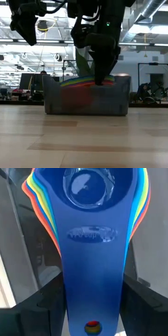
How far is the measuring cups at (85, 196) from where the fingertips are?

~6.0 cm

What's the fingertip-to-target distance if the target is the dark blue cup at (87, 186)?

~6.4 cm

